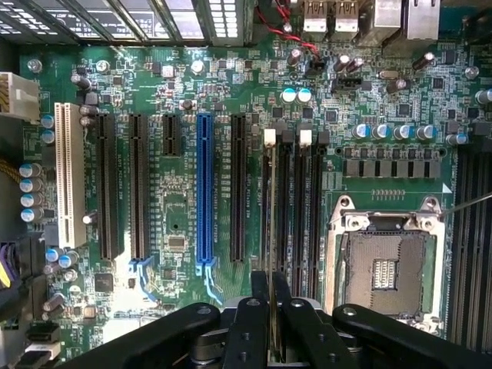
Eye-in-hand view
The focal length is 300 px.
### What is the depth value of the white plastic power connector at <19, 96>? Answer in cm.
Its depth is about 16.6 centimeters.

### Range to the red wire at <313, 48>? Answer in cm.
The depth is 16.0 centimeters.

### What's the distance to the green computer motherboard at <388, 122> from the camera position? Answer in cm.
It's about 18.9 centimeters away.

